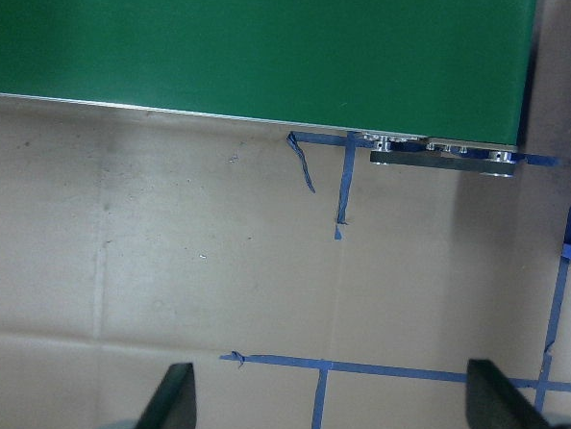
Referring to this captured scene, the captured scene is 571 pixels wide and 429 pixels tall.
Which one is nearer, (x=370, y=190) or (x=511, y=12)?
(x=511, y=12)

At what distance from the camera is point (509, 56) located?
0.376 meters

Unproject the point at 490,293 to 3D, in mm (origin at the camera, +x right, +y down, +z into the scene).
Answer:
(217, 84, 470)

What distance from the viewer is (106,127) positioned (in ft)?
1.506

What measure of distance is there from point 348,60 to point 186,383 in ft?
1.036

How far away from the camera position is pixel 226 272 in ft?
1.555

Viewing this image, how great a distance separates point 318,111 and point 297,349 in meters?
0.254

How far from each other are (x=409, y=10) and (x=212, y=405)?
0.439m

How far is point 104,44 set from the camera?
1.259 ft

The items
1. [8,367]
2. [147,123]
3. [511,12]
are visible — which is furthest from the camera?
[8,367]

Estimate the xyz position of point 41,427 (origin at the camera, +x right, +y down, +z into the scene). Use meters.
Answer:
(-0.270, 0.236, 0.500)

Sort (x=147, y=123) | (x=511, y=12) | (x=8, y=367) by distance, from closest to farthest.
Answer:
1. (x=511, y=12)
2. (x=147, y=123)
3. (x=8, y=367)

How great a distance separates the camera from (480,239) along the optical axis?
1.520ft

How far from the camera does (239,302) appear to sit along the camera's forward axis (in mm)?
477

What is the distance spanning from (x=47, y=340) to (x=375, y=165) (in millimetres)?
396

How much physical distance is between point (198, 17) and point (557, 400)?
0.534 meters

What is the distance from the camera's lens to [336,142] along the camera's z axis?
45.6 cm

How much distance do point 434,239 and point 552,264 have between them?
127mm

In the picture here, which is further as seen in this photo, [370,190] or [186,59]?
[370,190]

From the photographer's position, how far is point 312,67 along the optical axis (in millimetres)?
382

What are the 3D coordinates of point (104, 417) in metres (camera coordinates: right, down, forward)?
(-0.199, 0.224, 0.497)

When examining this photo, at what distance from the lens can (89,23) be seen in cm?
38.2
